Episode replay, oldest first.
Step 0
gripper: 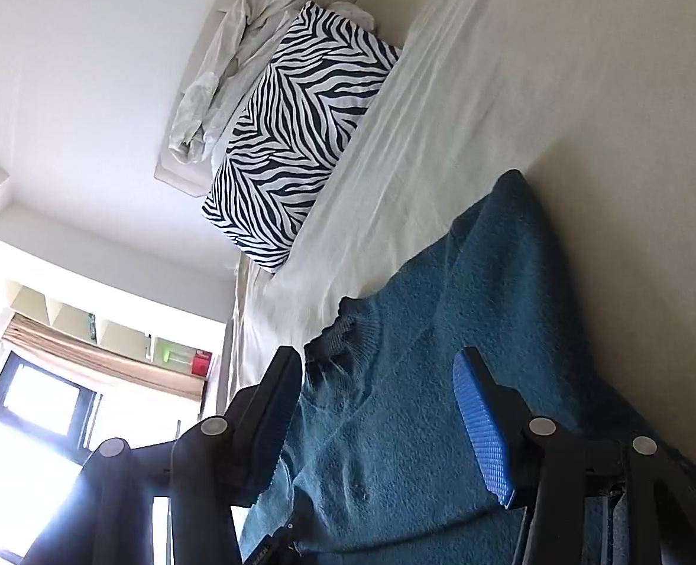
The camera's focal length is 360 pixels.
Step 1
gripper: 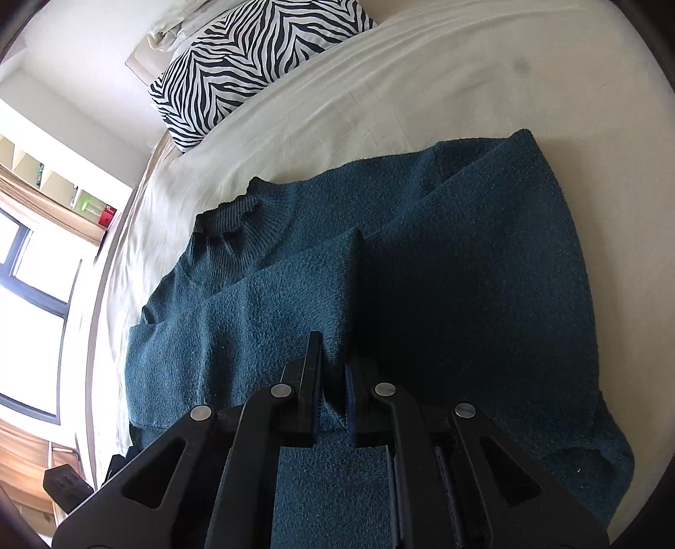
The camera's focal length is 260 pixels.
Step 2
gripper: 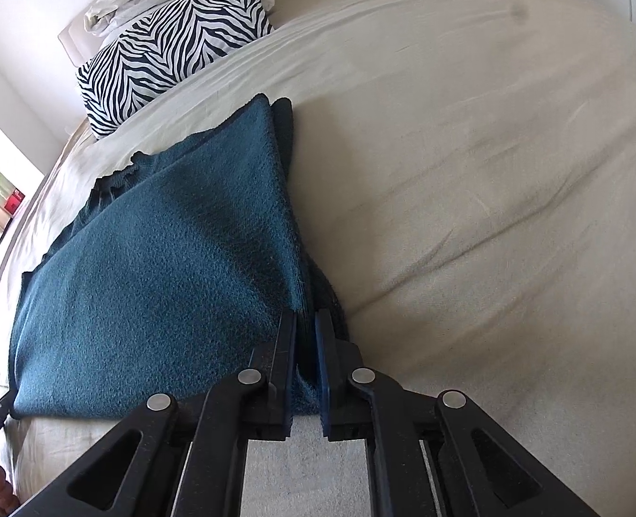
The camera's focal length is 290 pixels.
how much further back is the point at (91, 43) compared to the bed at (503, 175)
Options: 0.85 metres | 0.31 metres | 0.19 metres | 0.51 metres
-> 0.85 metres
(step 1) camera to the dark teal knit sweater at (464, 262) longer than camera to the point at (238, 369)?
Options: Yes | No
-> No
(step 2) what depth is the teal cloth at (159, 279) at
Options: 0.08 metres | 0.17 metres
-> 0.17 metres
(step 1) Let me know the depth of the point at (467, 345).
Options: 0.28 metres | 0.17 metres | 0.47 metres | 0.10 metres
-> 0.10 metres
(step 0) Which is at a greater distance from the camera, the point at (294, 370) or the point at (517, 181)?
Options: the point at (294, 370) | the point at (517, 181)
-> the point at (517, 181)
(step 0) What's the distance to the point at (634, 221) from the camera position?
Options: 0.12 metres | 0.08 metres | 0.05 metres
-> 0.12 metres
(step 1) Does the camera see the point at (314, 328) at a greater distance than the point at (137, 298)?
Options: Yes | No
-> No
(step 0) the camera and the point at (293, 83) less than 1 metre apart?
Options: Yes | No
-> Yes
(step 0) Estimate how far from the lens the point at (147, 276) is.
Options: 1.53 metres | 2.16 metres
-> 2.16 metres
